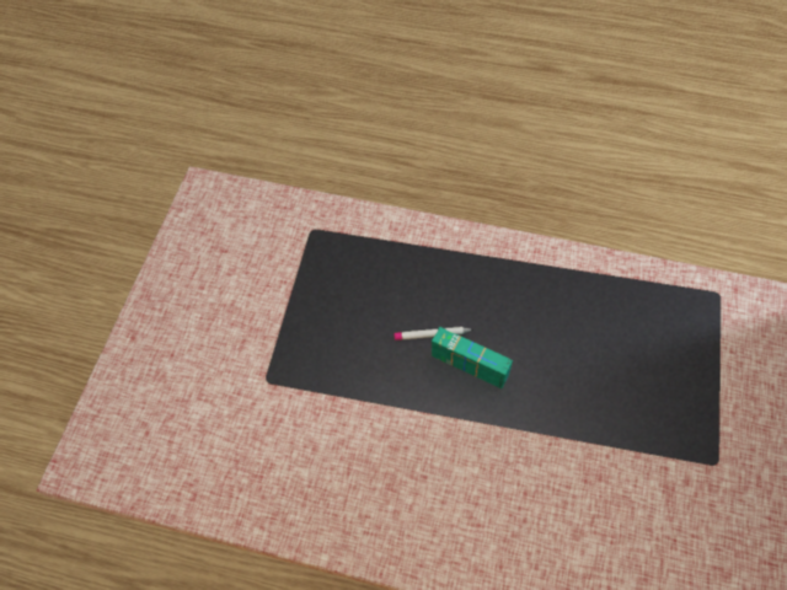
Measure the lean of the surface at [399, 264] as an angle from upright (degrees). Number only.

90

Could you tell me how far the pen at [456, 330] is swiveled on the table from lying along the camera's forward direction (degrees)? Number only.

89

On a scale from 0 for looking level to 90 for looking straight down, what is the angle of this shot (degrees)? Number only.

62

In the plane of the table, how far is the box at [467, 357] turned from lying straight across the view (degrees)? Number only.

28

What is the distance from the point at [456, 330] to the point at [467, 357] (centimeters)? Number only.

7

